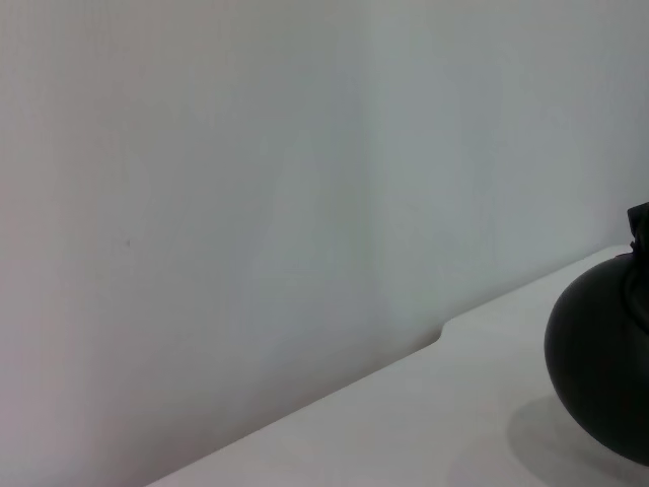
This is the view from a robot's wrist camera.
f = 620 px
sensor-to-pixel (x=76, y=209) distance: 382 mm
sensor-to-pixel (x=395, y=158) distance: 560 mm
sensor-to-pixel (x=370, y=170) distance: 542 mm
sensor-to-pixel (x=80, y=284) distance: 392 mm
